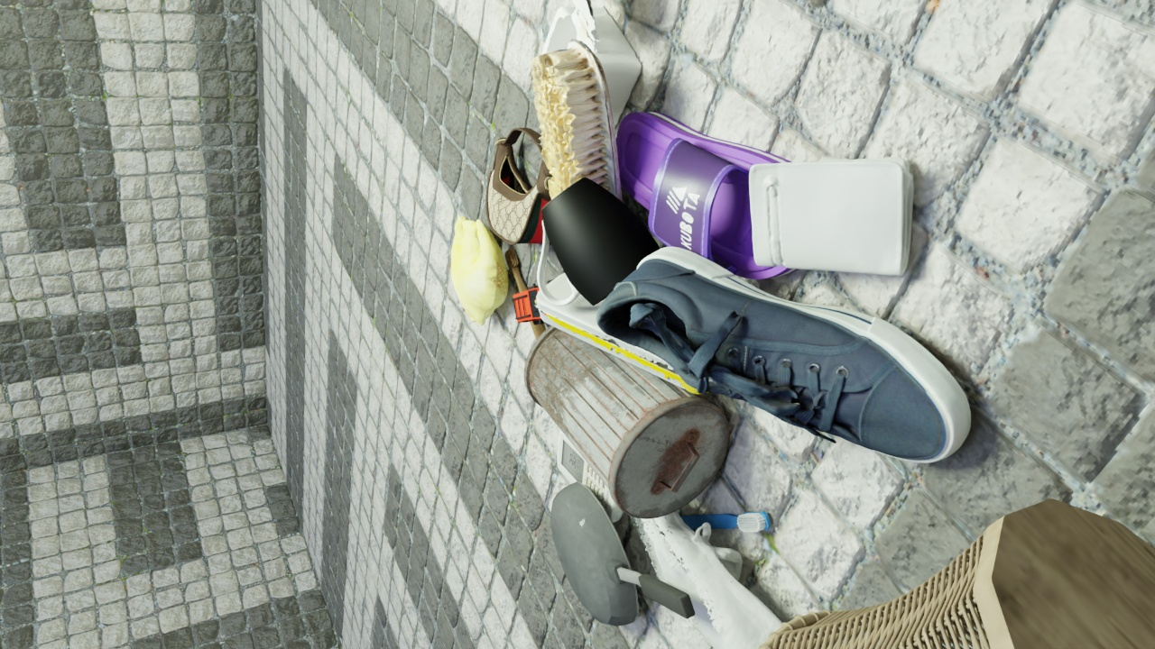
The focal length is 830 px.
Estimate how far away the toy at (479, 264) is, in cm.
118.5
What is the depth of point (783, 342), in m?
0.555
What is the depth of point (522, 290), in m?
1.100
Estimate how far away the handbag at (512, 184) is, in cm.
102.6
